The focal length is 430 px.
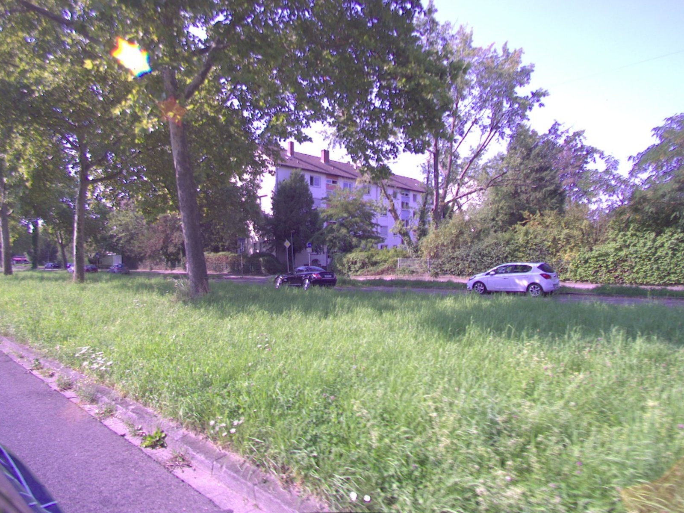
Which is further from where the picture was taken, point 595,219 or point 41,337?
point 595,219

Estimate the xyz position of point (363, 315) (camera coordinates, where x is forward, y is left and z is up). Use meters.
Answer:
(7.85, -0.40, -1.06)

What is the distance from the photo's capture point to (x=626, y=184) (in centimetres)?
2140

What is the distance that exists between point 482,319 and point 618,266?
1910 centimetres

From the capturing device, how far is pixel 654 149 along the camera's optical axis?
18.0 meters

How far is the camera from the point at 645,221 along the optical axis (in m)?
21.0

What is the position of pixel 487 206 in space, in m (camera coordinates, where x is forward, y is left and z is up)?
(39.81, -13.73, 4.55)

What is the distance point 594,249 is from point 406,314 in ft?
63.3

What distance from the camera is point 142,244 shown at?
64775mm

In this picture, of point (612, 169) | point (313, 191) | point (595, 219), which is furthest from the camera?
point (313, 191)

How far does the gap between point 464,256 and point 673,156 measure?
11731 millimetres

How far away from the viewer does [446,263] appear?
28.2 meters

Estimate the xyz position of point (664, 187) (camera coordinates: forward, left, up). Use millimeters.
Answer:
(18200, -14018, 2944)

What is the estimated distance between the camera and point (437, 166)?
28425 mm

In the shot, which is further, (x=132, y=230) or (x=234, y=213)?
(x=132, y=230)

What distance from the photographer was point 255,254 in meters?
52.8

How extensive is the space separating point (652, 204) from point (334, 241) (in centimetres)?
2337

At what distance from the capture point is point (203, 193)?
41.5 metres

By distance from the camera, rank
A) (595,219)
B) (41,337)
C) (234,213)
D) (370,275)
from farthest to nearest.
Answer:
(234,213) → (370,275) → (595,219) → (41,337)

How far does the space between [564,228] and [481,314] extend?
1976cm

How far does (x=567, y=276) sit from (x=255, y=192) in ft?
95.1

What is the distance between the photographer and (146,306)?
10366mm

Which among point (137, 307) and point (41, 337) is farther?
point (137, 307)
